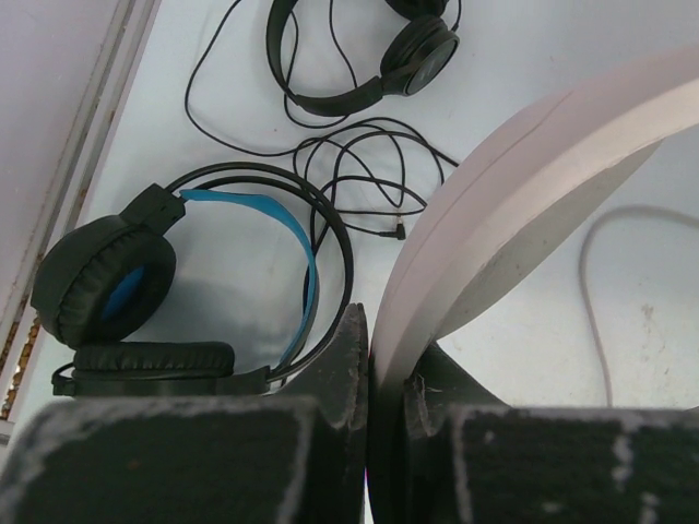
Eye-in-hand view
> What's the camera's distance to pixel (43, 231)? (in centimeters)
47.2cm from the camera.
> distance camera pixel (158, 189)
(in centimeters)
It's roughly 37.3cm from the lens.
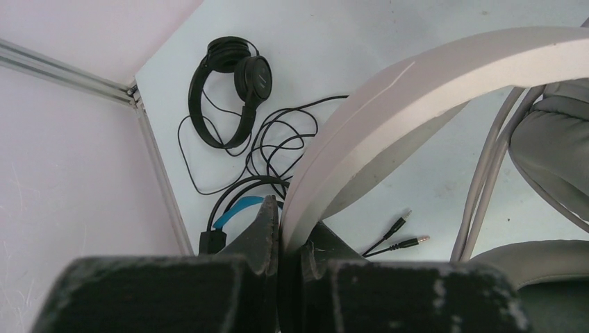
> What's the camera's distance to pixel (67, 309)? (in centimeters)
3.0cm from the camera.
> distance camera pixel (295, 279)
(in centimeters)
It's roughly 9.4cm from the lens.
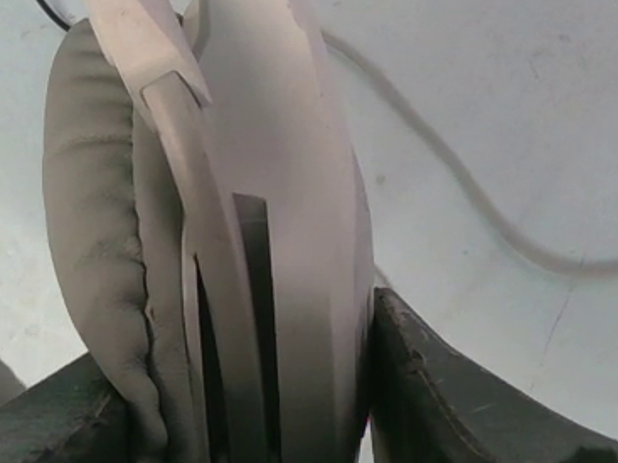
> What's the camera's distance to pixel (49, 19)? (in centimeters)
38.8cm from the camera.
> distance camera pixel (532, 85)
(in centimeters)
It's roughly 39.8cm from the lens.
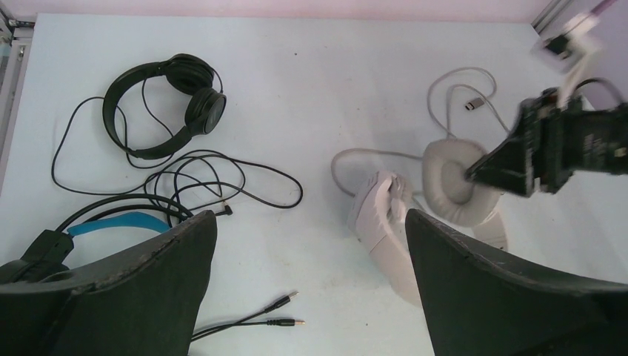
> What's the camera's distance to pixel (485, 309)? (in centimeters)
8.0cm from the camera.
> distance camera pixel (75, 182)
(in centimeters)
It's roughly 42.3cm from the lens.
